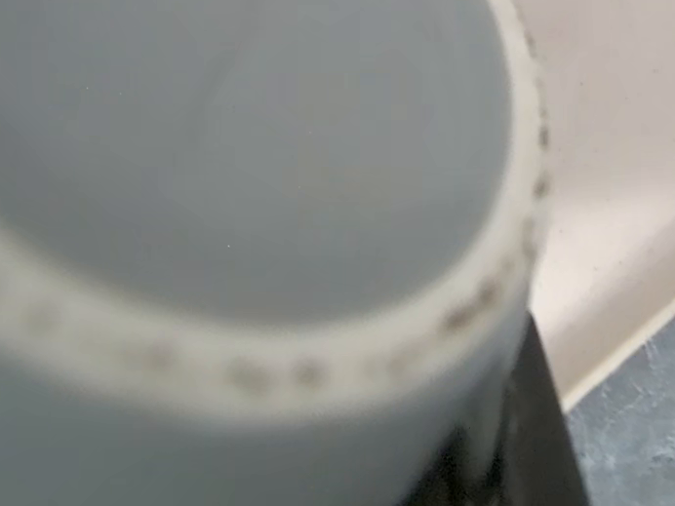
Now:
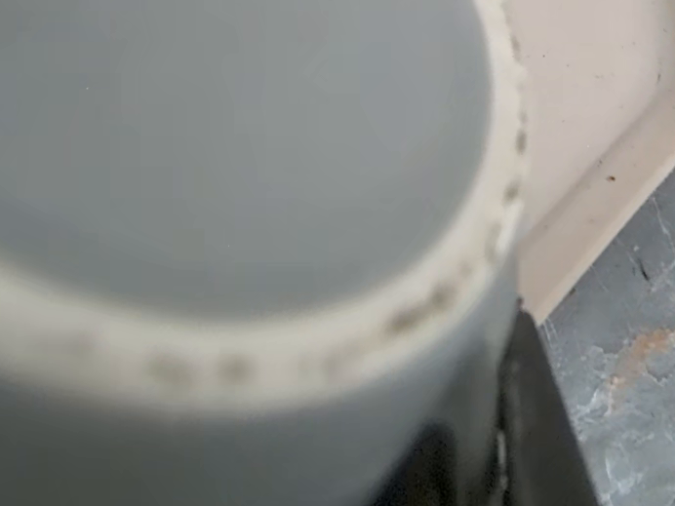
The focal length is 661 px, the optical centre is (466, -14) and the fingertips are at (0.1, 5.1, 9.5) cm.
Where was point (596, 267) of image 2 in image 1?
out of view
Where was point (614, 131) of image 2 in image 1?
out of view
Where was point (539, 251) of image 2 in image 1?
[642, 274]
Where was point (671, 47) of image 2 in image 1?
out of view
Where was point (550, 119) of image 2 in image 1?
[659, 138]
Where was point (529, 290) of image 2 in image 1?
[624, 314]
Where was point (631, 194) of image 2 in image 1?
out of view
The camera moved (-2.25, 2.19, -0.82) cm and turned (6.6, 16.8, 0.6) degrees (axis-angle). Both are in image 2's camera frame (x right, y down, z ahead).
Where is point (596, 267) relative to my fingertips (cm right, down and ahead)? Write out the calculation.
Match in image 1: out of view, so can't triangulate
Depth ≈ 17.8 cm
Right of the camera ≈ 3.5 cm
Down from the camera ≈ 7.1 cm
Offset = (right, down, depth) - fingertips = (3.5, 7.1, 17.8) - (0.1, 5.1, 9.5) = (3.4, 2.0, 8.3) cm
Between the fingers? no
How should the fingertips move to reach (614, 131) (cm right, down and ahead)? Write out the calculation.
Match in image 1: out of view, so can't triangulate
Depth ≈ 18.4 cm
Right of the camera ≈ 4.1 cm
Down from the camera ≈ 3.8 cm
Offset = (right, down, depth) - fingertips = (4.1, 3.8, 18.4) - (0.1, 5.1, 9.5) = (4.0, -1.3, 8.9) cm
Between the fingers? no
